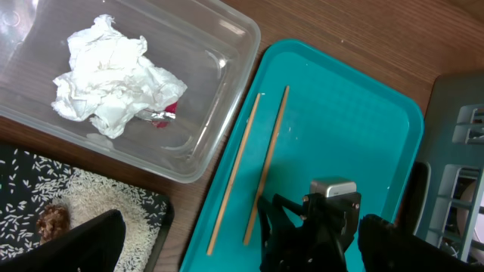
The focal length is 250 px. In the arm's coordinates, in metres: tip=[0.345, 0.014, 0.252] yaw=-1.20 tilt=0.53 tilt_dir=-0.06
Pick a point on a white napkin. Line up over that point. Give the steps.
White napkin: pixel (115, 85)
Spot straight below the gripper: (203, 170)
Gap right in the picture ≈ -0.096 m
Gap up in the picture ≈ 0.094 m
Picture right, in the arm's axes = (cos(yaw), sin(yaw)) = (cos(-1.20), sin(-1.20)) = (0.362, -0.932)
Picture up, in the arm's axes = (-sin(yaw), cos(yaw)) = (0.932, 0.362)
Move = gap right × picture right + gap up × picture up = -0.096 × (0.362, -0.932) + 0.094 × (0.932, 0.362) = (0.053, 0.123) m
Goal = tip + move = (0.345, 0.014) + (0.053, 0.123) = (0.398, 0.137) m
Length of the move = √(0.053² + 0.123²) = 0.134 m
Lined up already (within 0.02 m)? 0.134 ≥ 0.02, so no
